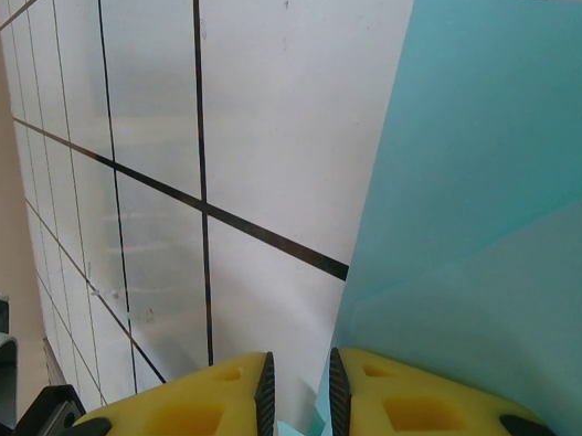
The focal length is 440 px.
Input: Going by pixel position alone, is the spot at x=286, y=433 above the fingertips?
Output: no
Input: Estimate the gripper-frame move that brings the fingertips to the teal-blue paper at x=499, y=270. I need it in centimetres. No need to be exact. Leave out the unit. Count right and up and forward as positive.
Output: (3, 3, -1)
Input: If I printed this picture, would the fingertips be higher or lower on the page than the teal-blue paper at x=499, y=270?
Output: lower
